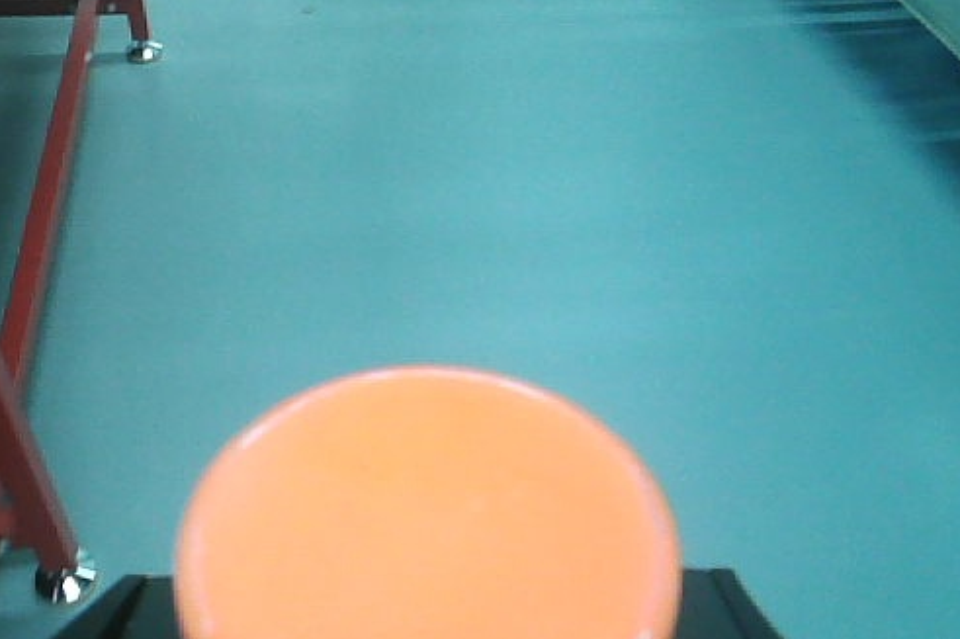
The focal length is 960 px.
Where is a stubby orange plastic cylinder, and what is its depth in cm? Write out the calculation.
Position in the image: (425, 542)
Opposite edges: (178, 619), (675, 619)
Size in pixels = 675 - 178 = 497 px
Real size ≈ 4.8 cm
Distance from the camera = focal length · real size / size in pixels = 960 · 4.8 / 497 = 9.3 cm
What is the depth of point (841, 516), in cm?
136.6
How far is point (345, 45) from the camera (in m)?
2.297
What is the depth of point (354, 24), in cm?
237.3
